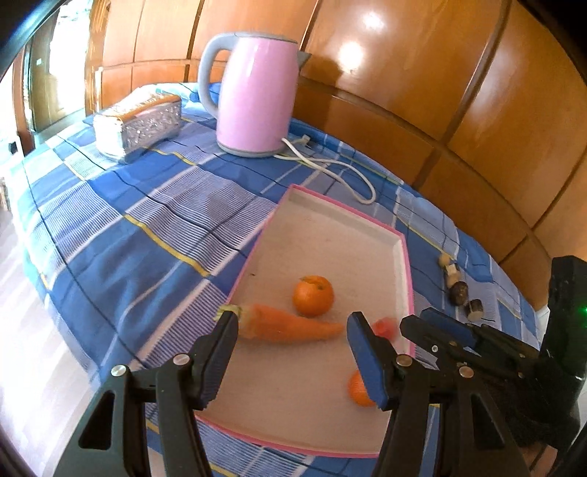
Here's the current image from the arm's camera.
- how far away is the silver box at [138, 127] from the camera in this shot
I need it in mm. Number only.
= 287
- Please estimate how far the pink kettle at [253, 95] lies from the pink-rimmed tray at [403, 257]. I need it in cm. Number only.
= 35.1
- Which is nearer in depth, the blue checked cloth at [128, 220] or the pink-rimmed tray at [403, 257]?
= blue checked cloth
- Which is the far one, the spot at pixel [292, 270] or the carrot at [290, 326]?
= spot at pixel [292, 270]
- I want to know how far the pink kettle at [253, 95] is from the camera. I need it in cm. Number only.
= 30.7
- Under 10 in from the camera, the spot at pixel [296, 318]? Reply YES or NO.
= YES
